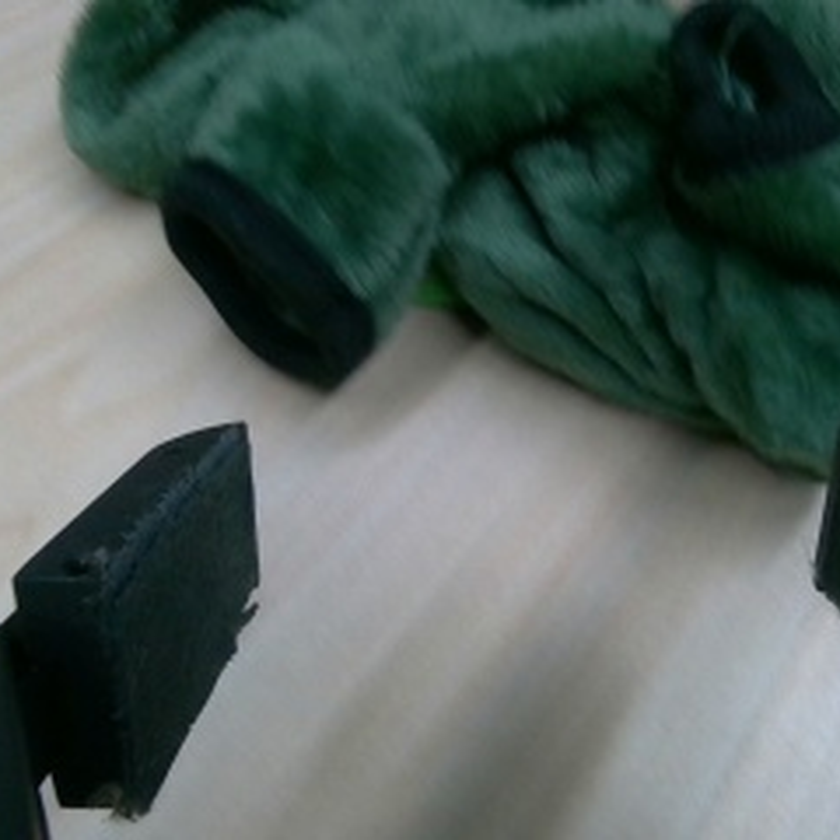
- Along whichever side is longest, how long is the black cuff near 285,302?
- 0.047 meters.
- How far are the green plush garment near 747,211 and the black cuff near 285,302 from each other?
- 0.085 meters.
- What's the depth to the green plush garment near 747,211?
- 0.128 meters.
